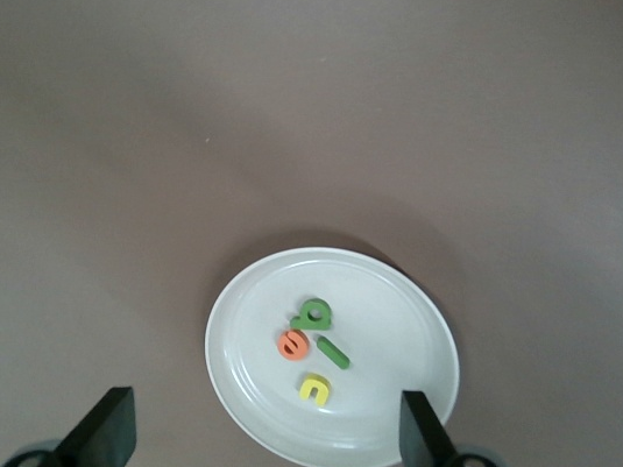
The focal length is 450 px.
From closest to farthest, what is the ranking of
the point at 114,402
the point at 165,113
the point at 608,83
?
the point at 114,402 < the point at 608,83 < the point at 165,113

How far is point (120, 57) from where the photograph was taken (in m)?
0.334

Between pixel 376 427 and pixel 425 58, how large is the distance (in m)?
0.286

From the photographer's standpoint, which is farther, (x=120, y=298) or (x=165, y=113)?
(x=120, y=298)

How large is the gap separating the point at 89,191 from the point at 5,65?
117mm

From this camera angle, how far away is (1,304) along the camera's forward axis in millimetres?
428

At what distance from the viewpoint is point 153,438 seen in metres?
0.438

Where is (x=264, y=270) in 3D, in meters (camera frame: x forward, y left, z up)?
(0.343, 0.036, -0.028)

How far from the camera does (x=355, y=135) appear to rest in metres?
0.317

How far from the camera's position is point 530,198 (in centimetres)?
30.6

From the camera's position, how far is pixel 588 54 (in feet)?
0.906

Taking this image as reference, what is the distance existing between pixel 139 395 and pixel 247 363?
0.416ft

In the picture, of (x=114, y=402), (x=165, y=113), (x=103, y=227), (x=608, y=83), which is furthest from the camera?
(x=103, y=227)

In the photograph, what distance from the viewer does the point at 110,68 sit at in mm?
338

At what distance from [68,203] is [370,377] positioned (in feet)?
0.967

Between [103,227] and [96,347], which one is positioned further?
[96,347]

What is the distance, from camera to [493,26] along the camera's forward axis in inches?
11.08

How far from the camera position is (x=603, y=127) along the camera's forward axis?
0.286 metres

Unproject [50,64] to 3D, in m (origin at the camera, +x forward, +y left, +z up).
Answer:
(0.346, 0.204, 0.132)

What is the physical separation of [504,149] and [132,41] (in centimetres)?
27.6

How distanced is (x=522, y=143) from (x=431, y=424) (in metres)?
0.231

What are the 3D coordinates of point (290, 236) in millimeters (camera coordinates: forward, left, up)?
(349, 16, -3)

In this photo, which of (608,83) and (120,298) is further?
(120,298)
